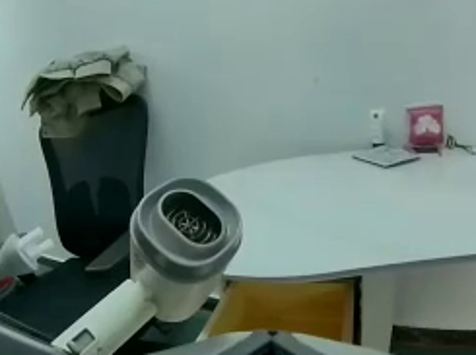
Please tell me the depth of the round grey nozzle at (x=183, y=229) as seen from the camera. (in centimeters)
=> around 17.1 centimeters
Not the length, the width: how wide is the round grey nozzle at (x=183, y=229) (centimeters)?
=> around 6.5 centimeters
